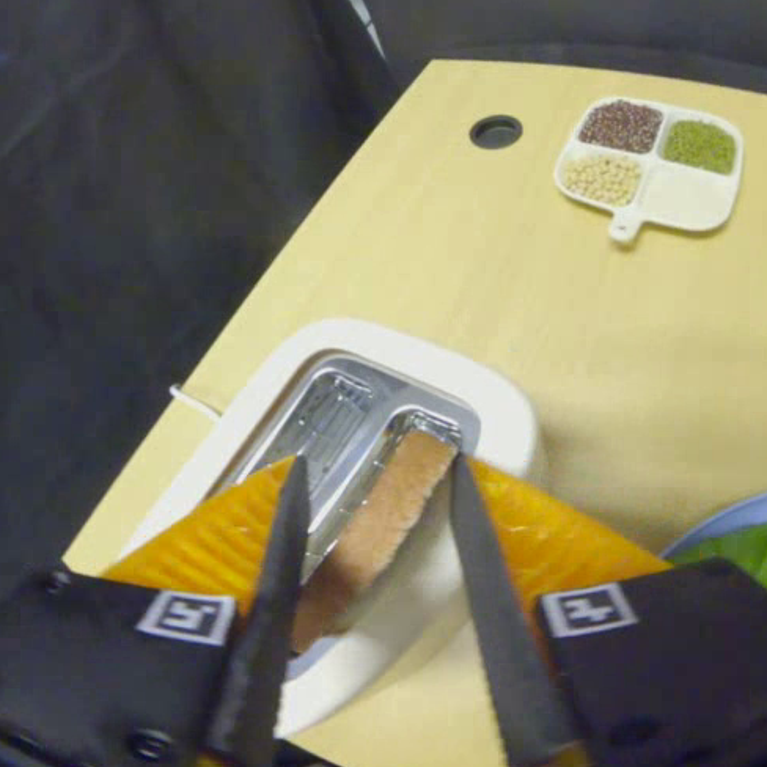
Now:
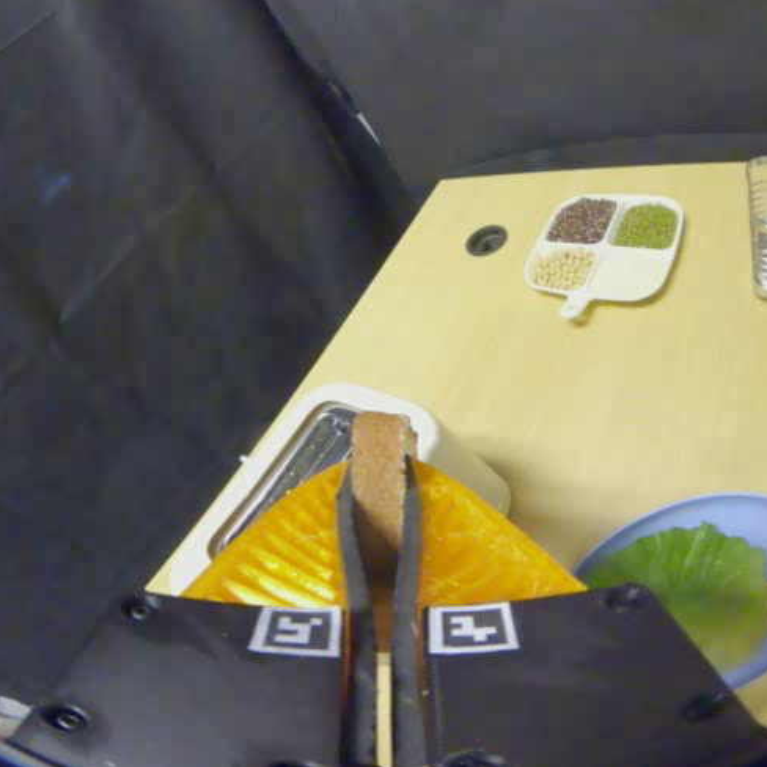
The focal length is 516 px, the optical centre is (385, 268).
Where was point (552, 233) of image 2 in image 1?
[585, 134]
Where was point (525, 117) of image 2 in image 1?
[548, 3]
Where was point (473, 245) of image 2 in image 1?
[479, 136]
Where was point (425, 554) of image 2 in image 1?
on the gripper
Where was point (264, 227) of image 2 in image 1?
[211, 97]
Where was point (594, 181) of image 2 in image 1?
[632, 86]
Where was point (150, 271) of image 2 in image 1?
[66, 145]
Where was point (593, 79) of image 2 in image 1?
out of view
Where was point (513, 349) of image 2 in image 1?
[540, 271]
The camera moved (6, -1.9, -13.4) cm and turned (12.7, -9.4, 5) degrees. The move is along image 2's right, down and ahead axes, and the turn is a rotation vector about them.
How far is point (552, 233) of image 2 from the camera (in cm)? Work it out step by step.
Match in image 1: (585, 134)
Lens distortion: too large to triangulate
Depth ≈ 56.4 cm
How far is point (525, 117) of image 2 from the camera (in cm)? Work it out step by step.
Match in image 1: (548, 3)
Lens distortion: too large to triangulate
Depth ≈ 70.3 cm
